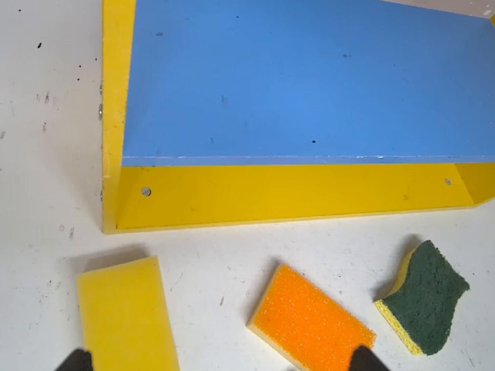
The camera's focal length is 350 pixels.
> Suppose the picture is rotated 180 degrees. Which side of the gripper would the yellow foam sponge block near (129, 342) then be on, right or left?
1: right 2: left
1: right
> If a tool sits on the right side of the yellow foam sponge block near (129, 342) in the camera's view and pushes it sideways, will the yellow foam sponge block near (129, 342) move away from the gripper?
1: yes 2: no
1: yes
